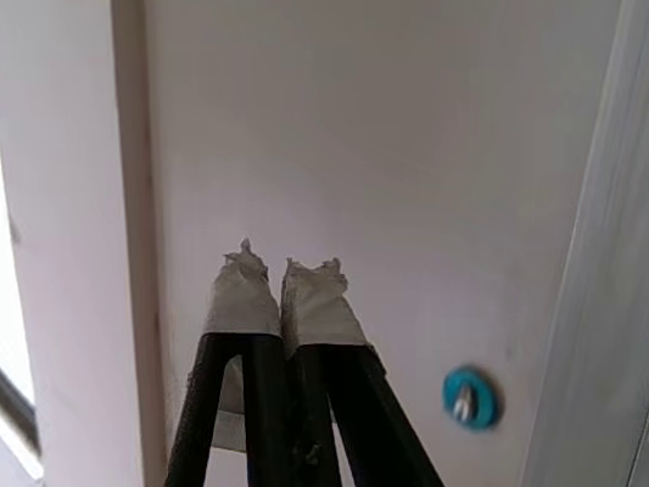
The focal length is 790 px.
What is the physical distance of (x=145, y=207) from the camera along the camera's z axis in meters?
0.93

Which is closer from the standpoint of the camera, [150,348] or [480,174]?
[480,174]

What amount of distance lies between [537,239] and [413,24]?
6.79 inches

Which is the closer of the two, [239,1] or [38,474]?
[239,1]

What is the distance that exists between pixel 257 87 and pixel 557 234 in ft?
1.03

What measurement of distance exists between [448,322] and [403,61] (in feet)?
0.64

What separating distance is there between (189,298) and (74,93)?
29.2cm

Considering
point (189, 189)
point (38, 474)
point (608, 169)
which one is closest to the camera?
point (608, 169)

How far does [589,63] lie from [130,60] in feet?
1.73

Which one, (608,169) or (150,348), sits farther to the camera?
(150,348)

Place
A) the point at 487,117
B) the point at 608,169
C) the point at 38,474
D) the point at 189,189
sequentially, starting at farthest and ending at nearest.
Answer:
1. the point at 38,474
2. the point at 189,189
3. the point at 487,117
4. the point at 608,169

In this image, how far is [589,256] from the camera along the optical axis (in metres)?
0.26

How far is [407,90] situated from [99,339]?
2.093 ft

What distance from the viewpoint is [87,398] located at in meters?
1.15

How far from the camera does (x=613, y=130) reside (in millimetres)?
253

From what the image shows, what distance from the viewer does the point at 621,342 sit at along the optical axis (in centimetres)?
26.0

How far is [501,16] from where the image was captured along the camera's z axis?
20.85 inches

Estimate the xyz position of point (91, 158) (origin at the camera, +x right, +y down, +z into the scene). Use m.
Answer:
(-0.284, -0.104, 0.952)

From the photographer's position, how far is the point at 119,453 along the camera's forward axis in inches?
43.52

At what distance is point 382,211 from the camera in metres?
0.64

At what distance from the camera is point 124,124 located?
0.89 m

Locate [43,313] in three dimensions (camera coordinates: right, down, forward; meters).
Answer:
(-0.444, 0.109, 1.202)

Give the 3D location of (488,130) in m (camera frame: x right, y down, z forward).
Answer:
(0.106, -0.073, 0.557)
